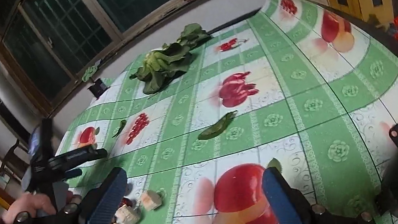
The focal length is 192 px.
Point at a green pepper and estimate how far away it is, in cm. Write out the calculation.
Location: (217, 125)
Edge pixels: (200, 139), (235, 114)
Size in the image = sqrt((235 - 200)^2 + (139 - 114)^2) = 43 px
True size: about 5.6 cm
Distance = focal length * true size / size in the image = 192 * 5.6 / 43 = 25.0 cm
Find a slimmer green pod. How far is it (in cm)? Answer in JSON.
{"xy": [120, 129], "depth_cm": 42.0}
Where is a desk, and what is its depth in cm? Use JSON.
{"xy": [314, 113], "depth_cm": 17.5}
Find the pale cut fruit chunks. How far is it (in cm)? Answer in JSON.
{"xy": [131, 217], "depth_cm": 19.1}
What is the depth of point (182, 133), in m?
0.280
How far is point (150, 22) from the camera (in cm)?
123.1
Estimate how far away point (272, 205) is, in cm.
9.2
